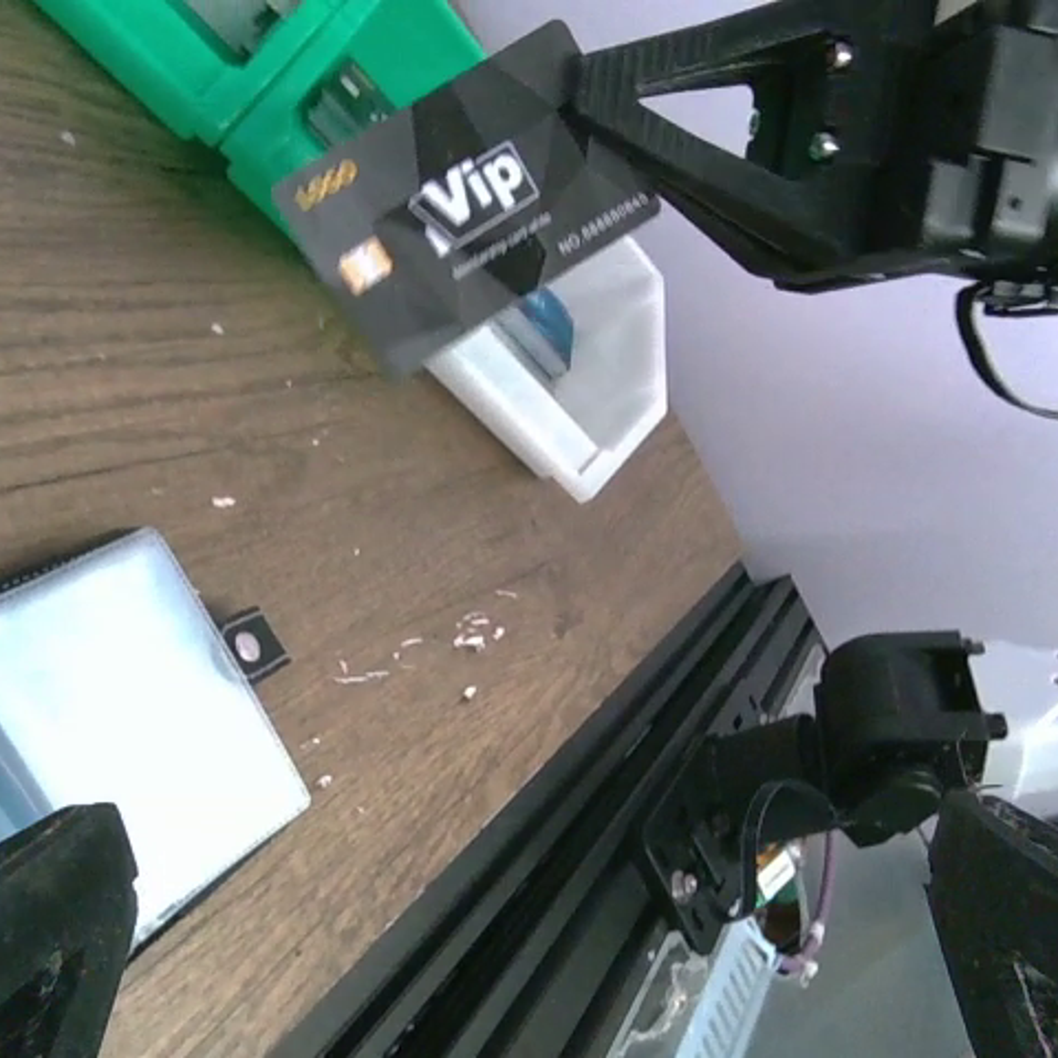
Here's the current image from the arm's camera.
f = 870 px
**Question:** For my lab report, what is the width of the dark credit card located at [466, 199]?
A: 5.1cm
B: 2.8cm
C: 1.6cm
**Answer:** A

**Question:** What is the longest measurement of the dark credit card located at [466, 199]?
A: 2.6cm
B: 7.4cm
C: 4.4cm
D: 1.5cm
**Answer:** B

